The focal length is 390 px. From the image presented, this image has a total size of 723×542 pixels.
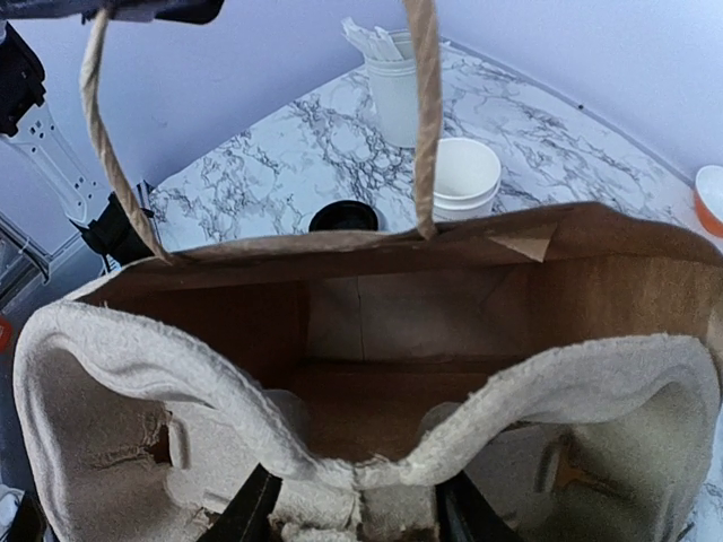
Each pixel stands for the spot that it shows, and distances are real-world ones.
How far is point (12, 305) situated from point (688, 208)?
4.203ft

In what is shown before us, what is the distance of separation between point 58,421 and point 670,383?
0.168 meters

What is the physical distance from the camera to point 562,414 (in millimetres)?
66

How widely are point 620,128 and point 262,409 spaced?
0.703m

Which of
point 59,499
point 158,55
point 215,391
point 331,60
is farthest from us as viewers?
point 331,60

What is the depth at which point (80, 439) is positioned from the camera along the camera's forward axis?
0.095 meters

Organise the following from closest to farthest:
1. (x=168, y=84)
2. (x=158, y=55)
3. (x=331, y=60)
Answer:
(x=158, y=55), (x=168, y=84), (x=331, y=60)

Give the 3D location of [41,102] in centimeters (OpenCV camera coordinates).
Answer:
(-34.5, -18.4, 30.9)

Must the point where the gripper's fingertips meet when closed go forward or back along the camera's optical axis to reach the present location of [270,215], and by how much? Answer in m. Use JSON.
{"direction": "forward", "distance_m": 0.479}

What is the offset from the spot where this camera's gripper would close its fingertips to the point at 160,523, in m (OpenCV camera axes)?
(-0.070, 0.040, 0.014)

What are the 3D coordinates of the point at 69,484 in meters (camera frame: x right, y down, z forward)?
(-0.091, 0.069, 0.088)

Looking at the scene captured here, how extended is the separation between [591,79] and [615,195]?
236 mm

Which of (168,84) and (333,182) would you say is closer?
(333,182)

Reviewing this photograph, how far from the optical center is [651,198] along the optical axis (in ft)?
1.427

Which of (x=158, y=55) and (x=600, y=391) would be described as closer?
(x=600, y=391)

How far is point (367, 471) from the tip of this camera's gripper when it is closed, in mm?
42

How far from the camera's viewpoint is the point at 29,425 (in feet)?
0.266

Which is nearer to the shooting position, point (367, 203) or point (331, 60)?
point (367, 203)

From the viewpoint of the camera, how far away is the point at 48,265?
2.205 feet

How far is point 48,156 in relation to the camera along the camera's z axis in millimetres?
347

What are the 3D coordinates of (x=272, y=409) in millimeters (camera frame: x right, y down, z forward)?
(-13, 24, 62)

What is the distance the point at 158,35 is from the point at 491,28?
637 mm

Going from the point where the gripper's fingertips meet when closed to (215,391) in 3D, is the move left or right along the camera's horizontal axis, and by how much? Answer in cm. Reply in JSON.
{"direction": "left", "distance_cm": 2.5}

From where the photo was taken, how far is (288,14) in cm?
64.3

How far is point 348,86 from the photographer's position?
2.377ft

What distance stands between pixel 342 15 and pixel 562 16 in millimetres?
436

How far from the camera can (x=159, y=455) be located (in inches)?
4.52
